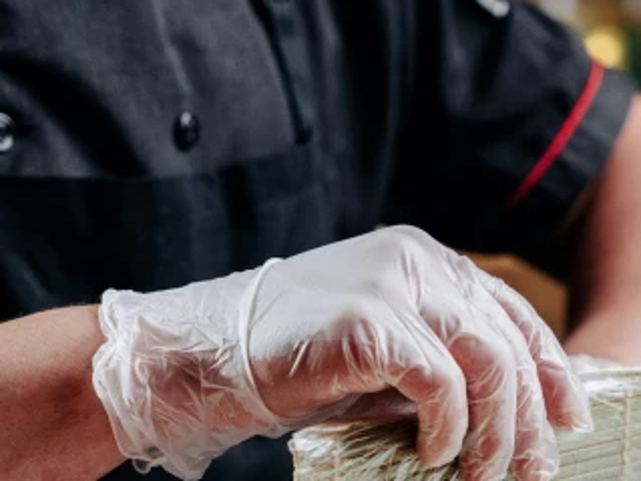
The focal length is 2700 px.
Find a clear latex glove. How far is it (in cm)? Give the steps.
Pixel: (340, 359)
Edge pixels: (95, 359), (569, 363)
Apparent span = √((569 − 95)² + (363 − 359)²) = 474 px
Physical span ≈ 15.6 cm
Depth = focal length × physical span / apparent span = 2700 × 15.6 / 474 = 88.9 cm
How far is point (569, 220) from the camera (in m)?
1.21
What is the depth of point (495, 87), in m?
1.19
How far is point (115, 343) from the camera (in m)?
0.88
